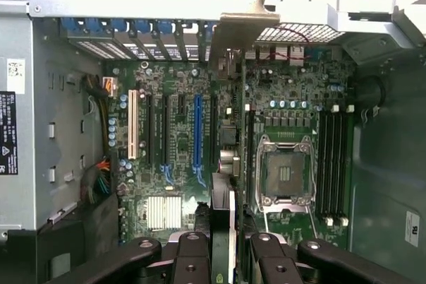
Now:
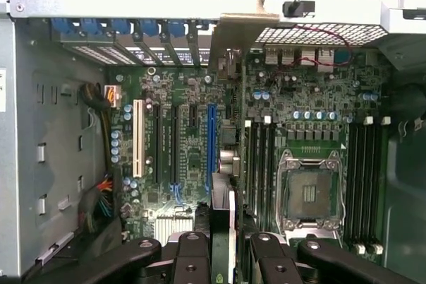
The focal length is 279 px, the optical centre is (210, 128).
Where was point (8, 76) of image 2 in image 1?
[27, 65]
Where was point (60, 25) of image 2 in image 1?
[67, 23]
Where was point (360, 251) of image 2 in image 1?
[329, 223]
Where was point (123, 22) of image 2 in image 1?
[121, 22]
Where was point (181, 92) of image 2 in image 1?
[171, 83]
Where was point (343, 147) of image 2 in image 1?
[314, 132]
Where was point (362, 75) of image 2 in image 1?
[331, 69]
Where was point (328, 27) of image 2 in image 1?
[293, 26]
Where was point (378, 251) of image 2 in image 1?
[344, 223]
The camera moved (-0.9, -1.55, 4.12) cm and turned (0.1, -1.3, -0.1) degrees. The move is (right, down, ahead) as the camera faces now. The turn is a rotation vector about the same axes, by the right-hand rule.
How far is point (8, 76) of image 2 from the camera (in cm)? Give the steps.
In image 1: (27, 65)
Lens distortion: small
With the camera's turn undone = (27, 65) rotated by (-0.1, 1.3, 0.1) degrees = (36, 66)
Parallax in x = 36 − 8 = 28 px
Pixels from centre = 36 − 210 = -174 px
Depth = (focal length × move right − pixels from centre × move ahead) ÷ parallax = (279 × (-0.9) − (-174) × 4.12) ÷ 28 = (-251.1 − (-716.88)) ÷ 28 = 465.78 ÷ 28 = 16.6 cm
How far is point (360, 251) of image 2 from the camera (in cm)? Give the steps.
In image 1: (329, 223)
Lens distortion: small
With the camera's turn undone = (329, 223) rotated by (-0.1, 1.3, 0.1) degrees = (336, 225)
Parallax in y = 225 − 251 = -26 px
Pixels from centre = 225 − 128 = 97 px
Depth = (focal length × move down − pixels from centre × move ahead) ÷ parallax = (279 × (-1.55) − 97 × 4.12) ÷ (-26) = (-432.45 − 399.64) ÷ (-26) = -832.09 ÷ (-26) = 32.0 cm
